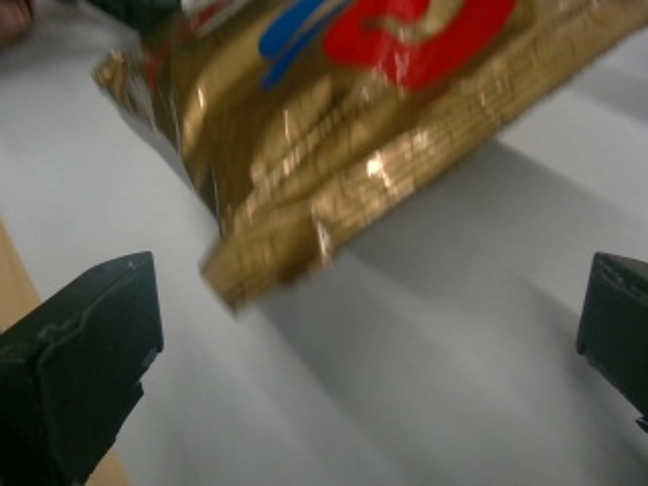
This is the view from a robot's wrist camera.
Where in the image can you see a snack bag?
(357, 112)
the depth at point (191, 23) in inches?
Roughly 5.9 inches.
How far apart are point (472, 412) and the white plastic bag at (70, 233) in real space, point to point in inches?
I can't spot any white plastic bag.
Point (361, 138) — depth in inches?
Roughly 3.4 inches from the viewpoint.
